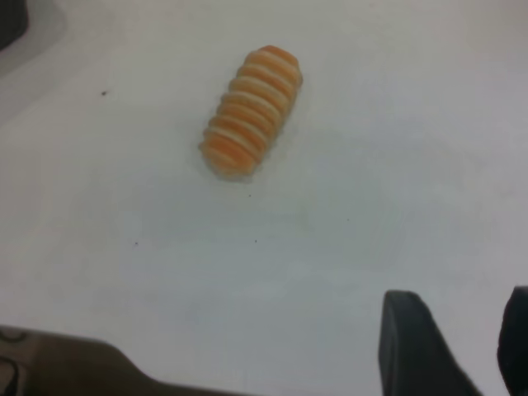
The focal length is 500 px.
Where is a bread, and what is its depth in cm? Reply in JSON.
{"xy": [252, 110], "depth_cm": 45.7}
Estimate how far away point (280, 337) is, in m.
0.412
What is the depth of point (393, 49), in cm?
54.4
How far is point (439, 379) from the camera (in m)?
0.087
